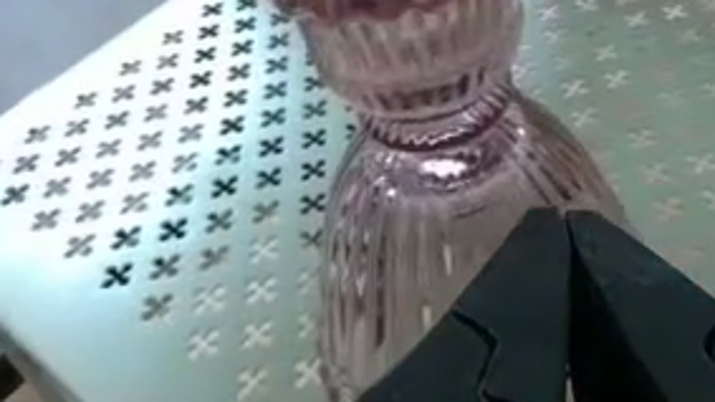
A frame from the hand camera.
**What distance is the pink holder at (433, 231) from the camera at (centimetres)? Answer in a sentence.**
In camera coordinates, the pink holder at (433, 231) has a depth of 12.5 cm.

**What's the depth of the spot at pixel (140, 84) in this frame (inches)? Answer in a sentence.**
The range from the camera to the spot at pixel (140, 84) is 9.9 in.

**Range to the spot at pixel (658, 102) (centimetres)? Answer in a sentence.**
The camera is separated from the spot at pixel (658, 102) by 19.5 cm.

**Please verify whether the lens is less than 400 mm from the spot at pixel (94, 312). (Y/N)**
Y

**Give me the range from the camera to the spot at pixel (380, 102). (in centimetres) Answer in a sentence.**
The distance from the camera to the spot at pixel (380, 102) is 11.3 cm.

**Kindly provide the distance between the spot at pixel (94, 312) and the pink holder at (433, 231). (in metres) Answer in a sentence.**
Going straight from the spot at pixel (94, 312) to the pink holder at (433, 231) covers 0.102 m.

